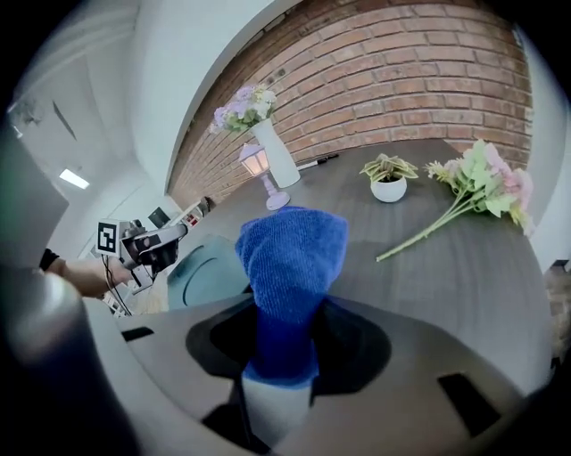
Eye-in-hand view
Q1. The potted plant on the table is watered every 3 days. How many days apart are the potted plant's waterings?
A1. The potted plant is watered every 3 days.

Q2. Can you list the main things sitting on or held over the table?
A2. Blue cloth, white vase of flowers, small lantern, potted plant, loose flower stem, pen-like object

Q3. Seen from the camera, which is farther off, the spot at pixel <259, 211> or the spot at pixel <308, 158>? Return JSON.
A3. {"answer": "spot at pixel <308, 158>"}

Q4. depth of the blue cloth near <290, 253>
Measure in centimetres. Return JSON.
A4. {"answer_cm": 8.3}

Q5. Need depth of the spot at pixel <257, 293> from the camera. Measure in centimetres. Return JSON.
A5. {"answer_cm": 7.6}

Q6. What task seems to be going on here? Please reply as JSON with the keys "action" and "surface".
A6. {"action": "wiping or moving a cloth", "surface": "table"}

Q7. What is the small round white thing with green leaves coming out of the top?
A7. A small potted plant

